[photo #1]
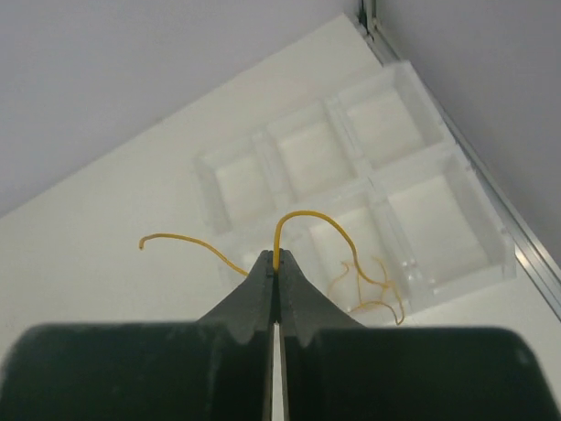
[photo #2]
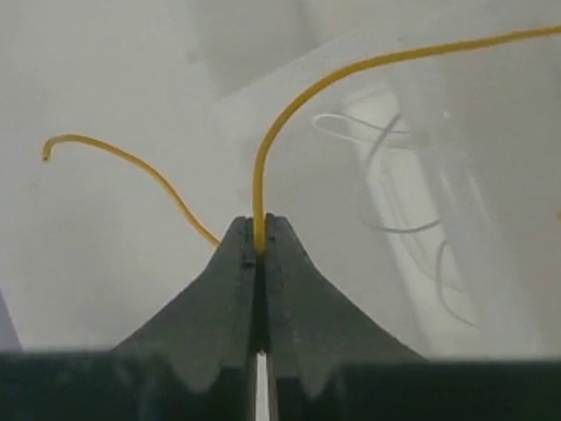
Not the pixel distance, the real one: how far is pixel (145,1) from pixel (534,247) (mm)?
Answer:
334
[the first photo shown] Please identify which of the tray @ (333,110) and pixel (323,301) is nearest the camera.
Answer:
pixel (323,301)
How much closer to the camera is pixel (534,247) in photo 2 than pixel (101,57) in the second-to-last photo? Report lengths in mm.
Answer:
291
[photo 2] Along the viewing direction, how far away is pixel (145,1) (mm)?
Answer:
462
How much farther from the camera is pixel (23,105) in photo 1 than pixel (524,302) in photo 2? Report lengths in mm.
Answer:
316
